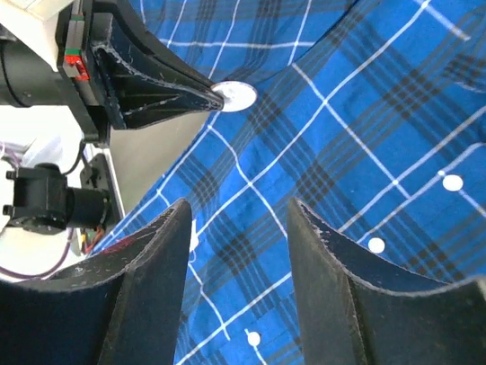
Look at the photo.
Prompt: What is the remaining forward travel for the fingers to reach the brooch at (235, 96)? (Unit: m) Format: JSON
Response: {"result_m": 0.138}

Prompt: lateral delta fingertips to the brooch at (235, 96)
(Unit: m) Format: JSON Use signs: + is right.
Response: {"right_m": -0.006}

